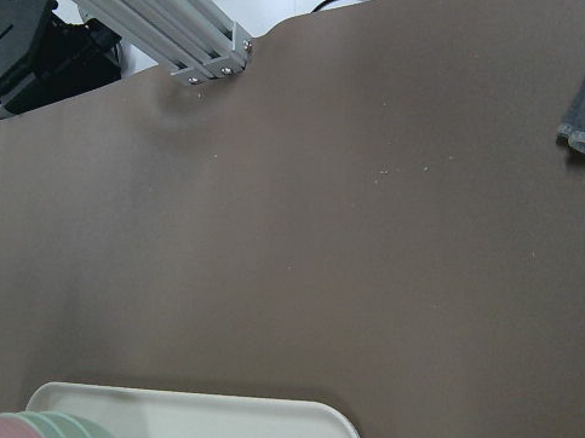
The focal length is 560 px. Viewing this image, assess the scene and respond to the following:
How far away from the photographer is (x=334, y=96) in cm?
41.3

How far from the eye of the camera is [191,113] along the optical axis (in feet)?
1.562

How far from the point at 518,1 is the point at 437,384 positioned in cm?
24.6

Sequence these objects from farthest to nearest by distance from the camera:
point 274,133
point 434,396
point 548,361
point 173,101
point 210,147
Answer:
point 173,101
point 210,147
point 274,133
point 434,396
point 548,361

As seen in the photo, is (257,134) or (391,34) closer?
(391,34)

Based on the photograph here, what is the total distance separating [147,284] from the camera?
455 mm

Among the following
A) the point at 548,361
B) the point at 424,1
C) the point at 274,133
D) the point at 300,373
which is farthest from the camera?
the point at 274,133

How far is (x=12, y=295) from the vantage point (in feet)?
1.758

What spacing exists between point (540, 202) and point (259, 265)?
190 millimetres

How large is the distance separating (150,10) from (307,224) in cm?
18.3

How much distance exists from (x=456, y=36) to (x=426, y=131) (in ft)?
0.222

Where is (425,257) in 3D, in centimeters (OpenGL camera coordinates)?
(8.3, -2.4, -35.0)

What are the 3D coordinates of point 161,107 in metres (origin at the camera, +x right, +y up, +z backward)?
(-0.116, 0.099, -0.496)

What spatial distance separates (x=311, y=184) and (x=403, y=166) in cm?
6.8

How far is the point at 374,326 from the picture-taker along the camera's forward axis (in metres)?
0.355

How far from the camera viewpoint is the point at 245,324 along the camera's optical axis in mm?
401

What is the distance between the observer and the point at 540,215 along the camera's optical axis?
0.325 meters

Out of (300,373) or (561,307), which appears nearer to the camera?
(561,307)

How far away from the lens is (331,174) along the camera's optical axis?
1.306ft

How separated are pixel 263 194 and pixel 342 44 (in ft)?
0.414

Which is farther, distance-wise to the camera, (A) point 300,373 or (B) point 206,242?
(B) point 206,242

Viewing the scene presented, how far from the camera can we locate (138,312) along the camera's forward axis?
17.78 inches

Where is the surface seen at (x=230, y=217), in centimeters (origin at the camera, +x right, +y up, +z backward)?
(-4.8, 0.1, -43.1)
